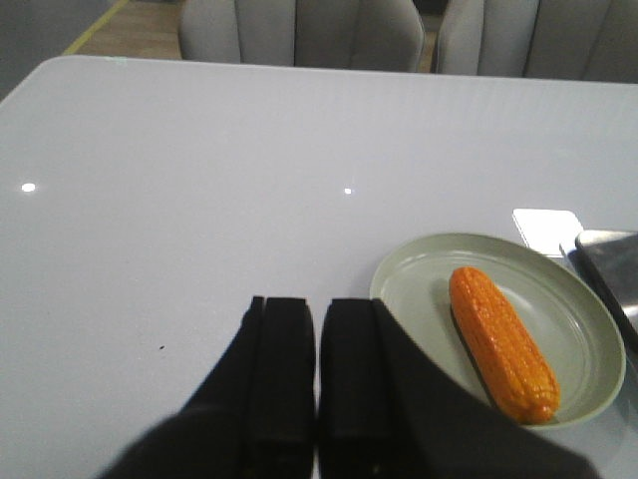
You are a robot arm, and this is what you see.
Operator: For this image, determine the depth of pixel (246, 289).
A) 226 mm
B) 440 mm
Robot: B)
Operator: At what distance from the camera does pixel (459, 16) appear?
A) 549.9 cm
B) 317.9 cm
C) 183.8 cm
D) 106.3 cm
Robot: D)
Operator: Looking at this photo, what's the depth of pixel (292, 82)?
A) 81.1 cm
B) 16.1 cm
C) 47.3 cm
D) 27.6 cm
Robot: A)
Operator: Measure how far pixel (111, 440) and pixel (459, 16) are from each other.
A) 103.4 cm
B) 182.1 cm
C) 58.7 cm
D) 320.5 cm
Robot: A)
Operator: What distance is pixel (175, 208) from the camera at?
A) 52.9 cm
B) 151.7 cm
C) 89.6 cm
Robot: A)
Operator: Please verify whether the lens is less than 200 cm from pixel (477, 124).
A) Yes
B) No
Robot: A)
